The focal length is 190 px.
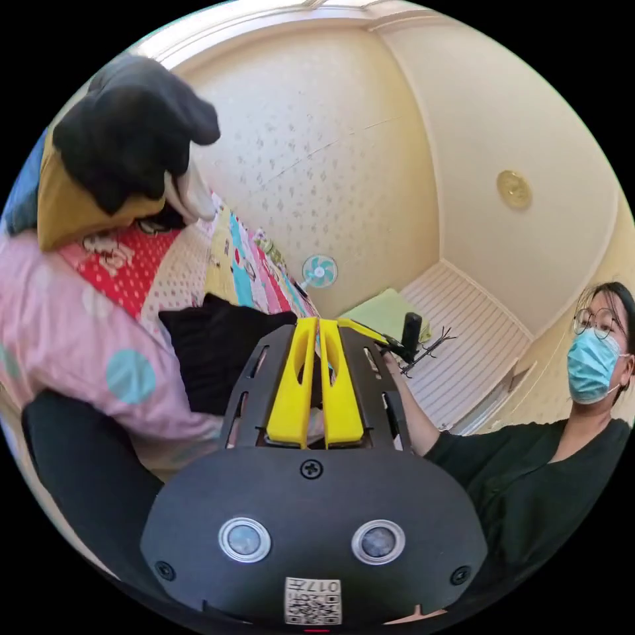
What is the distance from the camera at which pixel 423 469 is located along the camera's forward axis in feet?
0.14

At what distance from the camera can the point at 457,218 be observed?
6.812 feet

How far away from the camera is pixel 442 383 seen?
2.28 metres

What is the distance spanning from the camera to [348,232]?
6.638ft

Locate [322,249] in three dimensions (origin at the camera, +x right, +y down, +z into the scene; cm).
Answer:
(2.1, -85.9, 204.6)

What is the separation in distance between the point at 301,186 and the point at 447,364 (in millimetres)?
2937

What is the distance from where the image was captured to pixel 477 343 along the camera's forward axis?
222.7 centimetres

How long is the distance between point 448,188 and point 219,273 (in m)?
3.02

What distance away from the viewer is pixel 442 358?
7.945ft

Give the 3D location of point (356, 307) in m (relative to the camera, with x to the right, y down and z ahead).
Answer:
(0.566, -0.252, 2.925)

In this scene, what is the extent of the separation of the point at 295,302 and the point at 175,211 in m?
1.05

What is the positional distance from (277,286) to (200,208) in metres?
0.84

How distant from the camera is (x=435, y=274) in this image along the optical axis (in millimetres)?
3027

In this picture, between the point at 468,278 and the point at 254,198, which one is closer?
the point at 254,198

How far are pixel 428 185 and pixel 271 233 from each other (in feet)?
7.36

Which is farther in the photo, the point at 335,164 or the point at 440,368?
the point at 440,368

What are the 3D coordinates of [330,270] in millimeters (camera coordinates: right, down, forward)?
(103, -560, 1926)

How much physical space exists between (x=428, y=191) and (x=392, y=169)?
2.480 feet

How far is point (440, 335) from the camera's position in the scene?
2569mm

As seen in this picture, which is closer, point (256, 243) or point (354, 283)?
point (256, 243)

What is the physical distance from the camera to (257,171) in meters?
1.25
